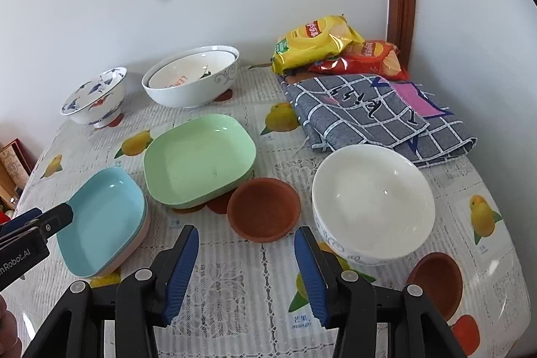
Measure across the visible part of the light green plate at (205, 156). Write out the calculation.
Real size ≈ 14.1 cm
Opposite edges: (146, 185), (249, 136)
Size in the image = sqrt((249 - 146)^2 + (185 - 136)^2) = 114 px
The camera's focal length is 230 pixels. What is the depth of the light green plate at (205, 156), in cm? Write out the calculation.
Distance from the camera = focal length * real size / size in the image = 230 * 14.1 / 114 = 28.4 cm
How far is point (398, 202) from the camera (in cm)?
19.1
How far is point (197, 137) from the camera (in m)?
0.335
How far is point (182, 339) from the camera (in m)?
0.166
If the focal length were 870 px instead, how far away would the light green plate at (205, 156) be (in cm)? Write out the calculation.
Distance from the camera = focal length * real size / size in the image = 870 * 14.1 / 114 = 107.6 cm
